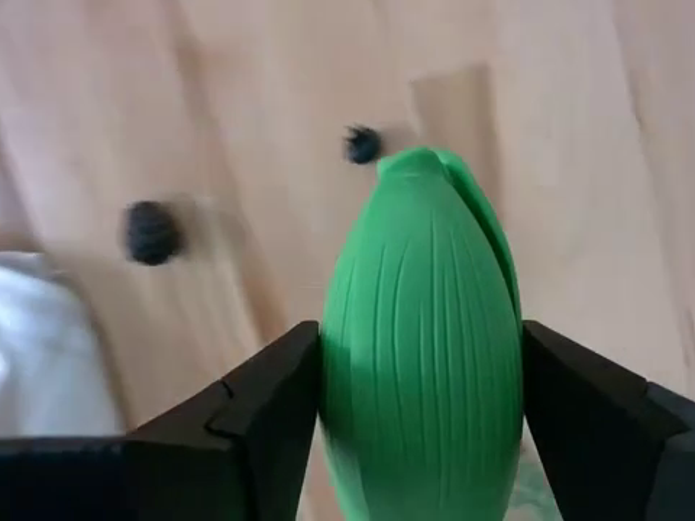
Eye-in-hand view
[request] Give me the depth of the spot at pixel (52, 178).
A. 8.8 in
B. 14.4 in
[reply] A. 8.8 in
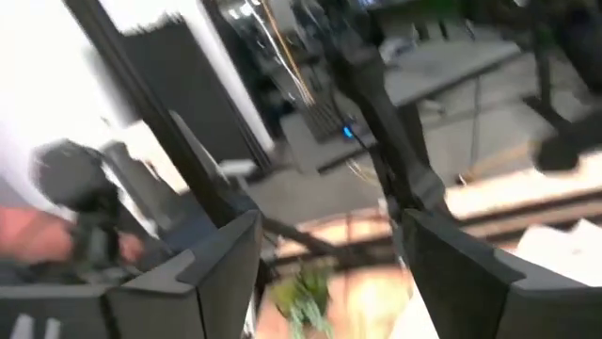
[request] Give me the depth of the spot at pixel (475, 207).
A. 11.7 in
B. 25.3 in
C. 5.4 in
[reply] B. 25.3 in
